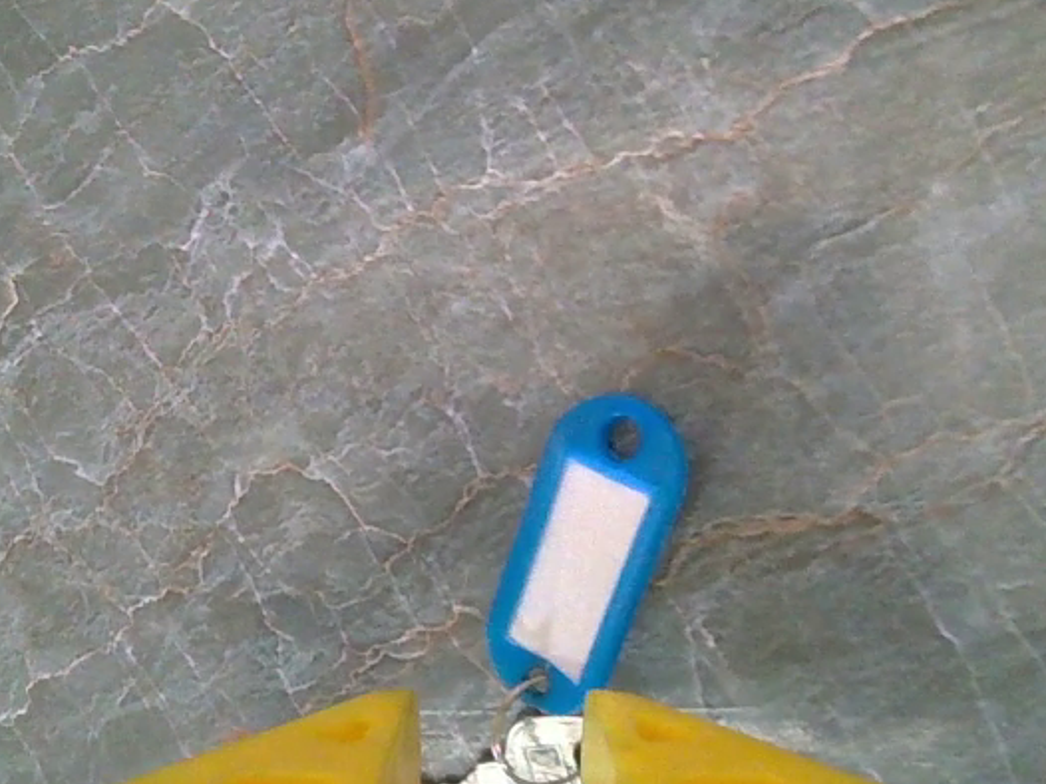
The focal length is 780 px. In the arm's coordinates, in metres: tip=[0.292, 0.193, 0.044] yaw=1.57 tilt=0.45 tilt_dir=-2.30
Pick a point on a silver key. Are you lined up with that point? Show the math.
Silver key: pixel (543, 743)
Where the gripper would land: (559, 646)
Offset right in the image ≈ -0.003 m
Offset up in the image ≈ -0.019 m
Image right, in the arm's axes = (cos(yaw), sin(yaw)) = (cos(1.57), sin(1.57)) = (0.001, 1.000)
Image up, in the arm's axes = (-sin(yaw), cos(yaw)) = (-1.000, 0.001)
Move = offset right × image right + offset up × image up = -0.003 × (0.001, 1.000) + (-0.019) × (-1.000, 0.001) = (0.019, -0.003) m
New position = tip + move = (0.292, 0.193) + (0.019, -0.003) = (0.311, 0.190) m
Distance to move = √(0.019² + (-0.003)²) = 0.019 m
Lined up (within 0.02 m)? 0.019 < 0.02, so yes
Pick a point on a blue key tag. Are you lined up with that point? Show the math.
Blue key tag: pixel (605, 498)
Where the gripper would land: (559, 646)
Offset right in the image ≈ 0.007 m
Offset up in the image ≈ 0.023 m
Image right, in the arm's axes = (cos(yaw), sin(yaw)) = (cos(1.57), sin(1.57)) = (0.001, 1.000)
Image up, in the arm's axes = (-sin(yaw), cos(yaw)) = (-1.000, 0.001)
Move = offset right × image right + offset up × image up = 0.007 × (0.001, 1.000) + 0.023 × (-1.000, 0.001) = (-0.023, 0.007) m
New position = tip + move = (0.292, 0.193) + (-0.023, 0.007) = (0.269, 0.200) m
Distance to move = √((-0.023)² + 0.007²) = 0.024 m
Lined up (within 0.02 m)? 0.024 ≥ 0.02, so no
